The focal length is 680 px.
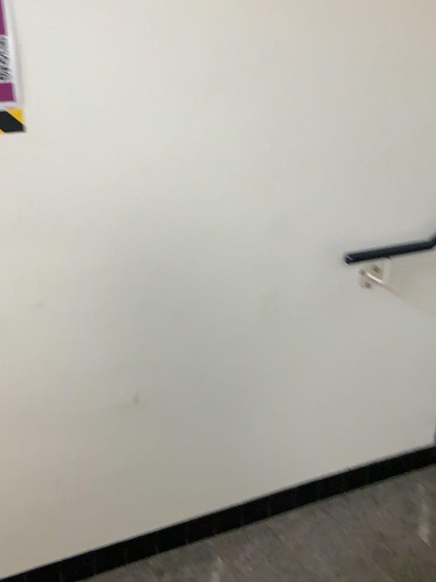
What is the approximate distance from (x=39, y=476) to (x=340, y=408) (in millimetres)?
995

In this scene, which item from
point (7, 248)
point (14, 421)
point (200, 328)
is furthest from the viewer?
point (200, 328)

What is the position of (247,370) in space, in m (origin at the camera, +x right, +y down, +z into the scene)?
(0.09, 0.24, 2.03)

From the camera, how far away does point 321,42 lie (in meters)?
1.81

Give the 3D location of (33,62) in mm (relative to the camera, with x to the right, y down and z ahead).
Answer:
(-403, -499, 1505)

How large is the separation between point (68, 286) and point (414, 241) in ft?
3.48

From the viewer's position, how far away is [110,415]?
73.5 inches

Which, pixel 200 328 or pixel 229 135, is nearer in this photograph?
pixel 229 135

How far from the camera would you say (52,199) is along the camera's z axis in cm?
162

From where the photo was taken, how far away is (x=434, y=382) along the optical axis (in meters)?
2.42

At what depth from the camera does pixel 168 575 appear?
78.1 inches

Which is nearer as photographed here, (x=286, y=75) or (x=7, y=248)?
(x=7, y=248)

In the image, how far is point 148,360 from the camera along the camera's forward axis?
6.13 ft

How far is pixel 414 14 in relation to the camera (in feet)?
6.26

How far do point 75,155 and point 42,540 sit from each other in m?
1.06

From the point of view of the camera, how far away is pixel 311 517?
2235 mm

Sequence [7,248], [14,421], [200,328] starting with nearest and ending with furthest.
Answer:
[7,248], [14,421], [200,328]

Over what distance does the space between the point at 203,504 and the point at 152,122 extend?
3.84 feet

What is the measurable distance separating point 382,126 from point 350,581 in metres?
1.32

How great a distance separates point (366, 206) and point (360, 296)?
28 cm

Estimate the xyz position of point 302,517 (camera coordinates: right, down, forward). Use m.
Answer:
(0.28, 0.75, 2.24)

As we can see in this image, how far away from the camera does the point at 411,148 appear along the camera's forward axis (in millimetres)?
2049

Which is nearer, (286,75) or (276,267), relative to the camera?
(286,75)
